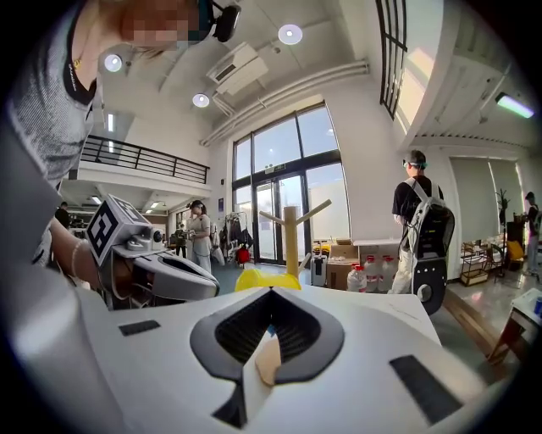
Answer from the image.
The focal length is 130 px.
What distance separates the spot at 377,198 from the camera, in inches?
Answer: I'd estimate 78.9 inches.
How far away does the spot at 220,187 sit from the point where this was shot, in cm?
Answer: Somewhere near 432.9 centimetres.
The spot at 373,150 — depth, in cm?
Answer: Somewhere near 199.2 centimetres.
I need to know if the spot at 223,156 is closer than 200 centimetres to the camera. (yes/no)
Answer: No.
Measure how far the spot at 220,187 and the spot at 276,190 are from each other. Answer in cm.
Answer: 217.3 centimetres
